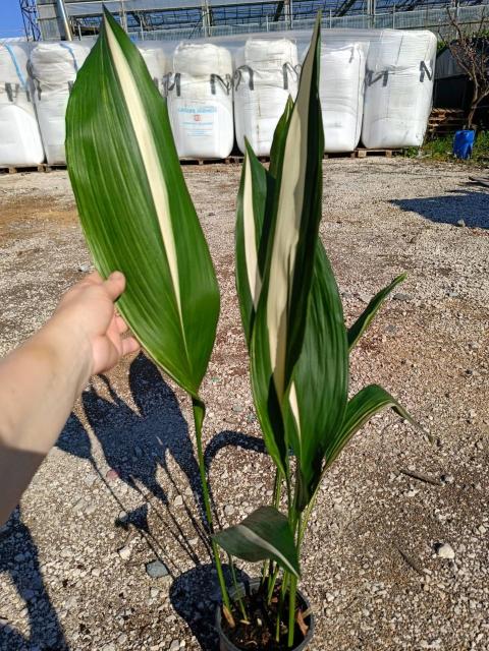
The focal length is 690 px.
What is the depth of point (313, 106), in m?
0.657
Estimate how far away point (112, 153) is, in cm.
79.4
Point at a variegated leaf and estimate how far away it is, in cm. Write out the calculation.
Position in the image: (140, 206)
Opposite edges: (106, 11), (195, 396)
Size in pixels = √((195 − 106)² + (396 − 11)²) = 395 px
True size ≈ 46.3 cm
Depth = focal length × true size / size in pixels = 690 × 46.3 / 395 = 80.9 cm
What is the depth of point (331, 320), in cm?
86.1
